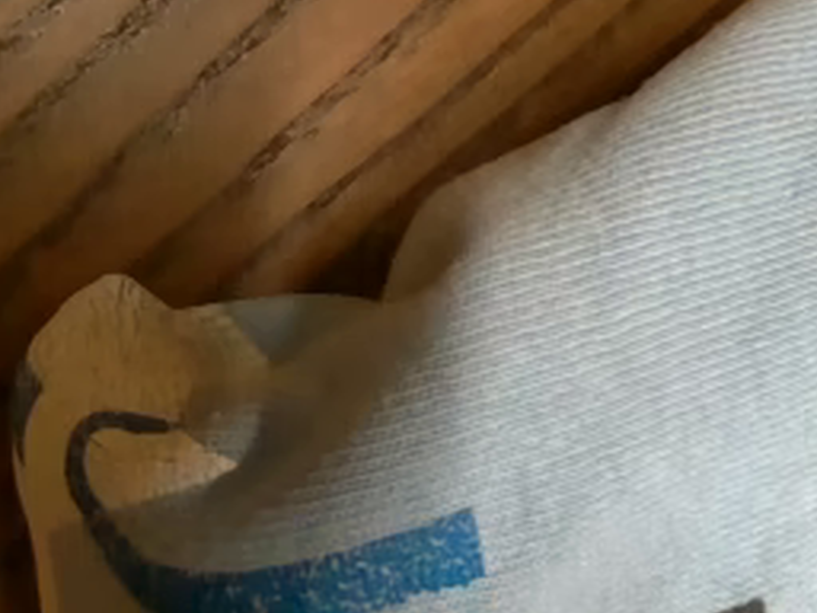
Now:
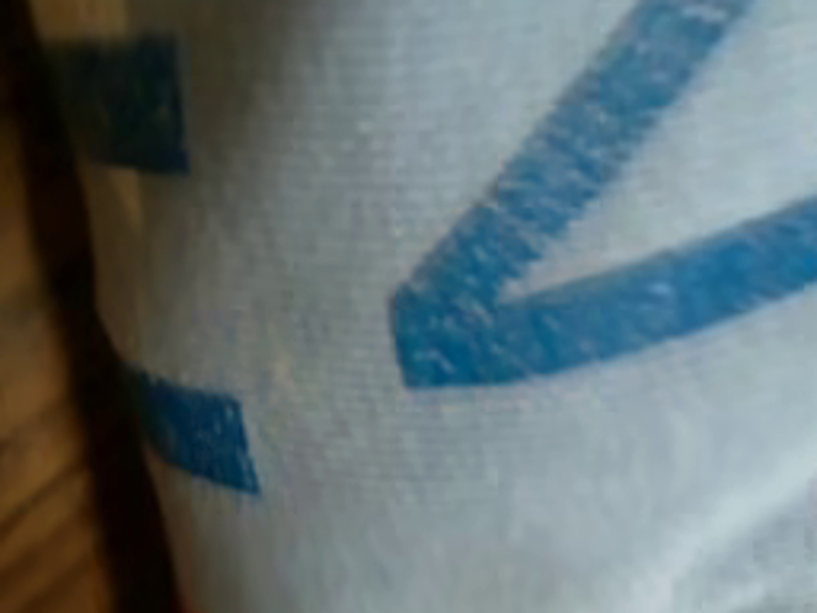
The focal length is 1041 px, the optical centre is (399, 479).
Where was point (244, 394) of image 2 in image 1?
out of view
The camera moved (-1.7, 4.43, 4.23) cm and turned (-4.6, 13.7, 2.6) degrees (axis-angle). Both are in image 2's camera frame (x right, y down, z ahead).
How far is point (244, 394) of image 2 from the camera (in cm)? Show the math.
In image 1: out of view, so can't triangulate
Depth by eye ~ 8.2 cm
